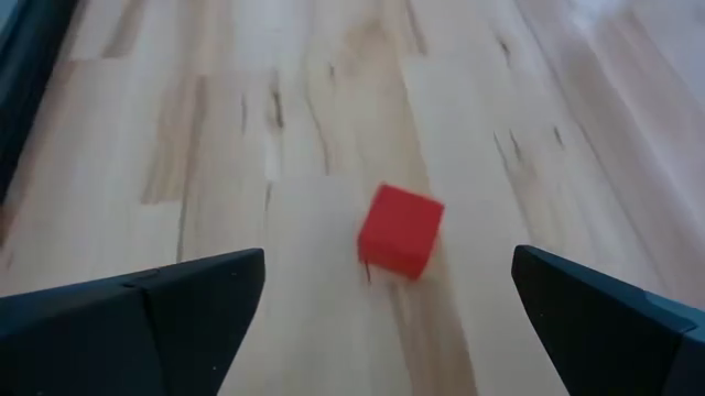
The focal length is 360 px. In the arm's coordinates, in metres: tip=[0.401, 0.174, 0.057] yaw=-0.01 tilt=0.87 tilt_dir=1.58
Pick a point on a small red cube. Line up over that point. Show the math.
Small red cube: at (401, 230)
Going straight down, the gripper lands at: (381, 309)
Offset right in the picture: about 0.009 m
Offset up in the picture: about 0.028 m
Picture right, in the arm's axes = (cos(yaw), sin(yaw)) = (cos(-0.01), sin(-0.01)) = (1.000, -0.010)
Picture up, in the arm's axes = (-sin(yaw), cos(yaw)) = (0.010, 1.000)
Move = offset right * picture right + offset up * picture up = 0.009 * (1.000, -0.010) + 0.028 * (0.010, 1.000) = (0.009, 0.028) m
Goal = tip + move = (0.401, 0.174) + (0.009, 0.028) = (0.410, 0.202) m
Length of the move = sqrt(0.009^2 + 0.028^2) = 0.029 m
Lined up before the move (within 0.02 m)? 0.029 >= 0.02, so no
